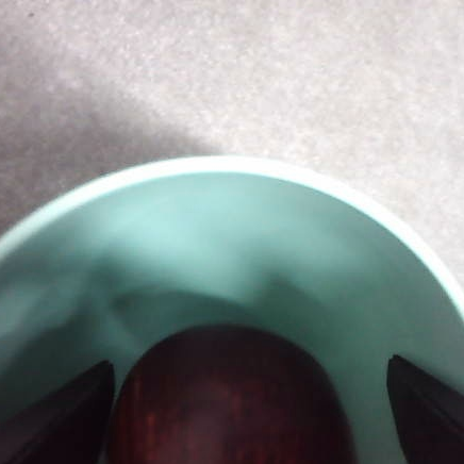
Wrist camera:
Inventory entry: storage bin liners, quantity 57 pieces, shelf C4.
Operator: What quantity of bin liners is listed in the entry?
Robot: 57 pieces
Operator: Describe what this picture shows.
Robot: A close-up view looks down into a pale green bowl holding a dark red, rounded object, with dark gripper fingers at the lower edges and a greyish speckled surface behind.
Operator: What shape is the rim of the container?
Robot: The rim is curved, like part of a circle.
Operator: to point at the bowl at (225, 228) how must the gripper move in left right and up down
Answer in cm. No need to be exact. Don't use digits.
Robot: One centimetre to the left, three centimetres up.
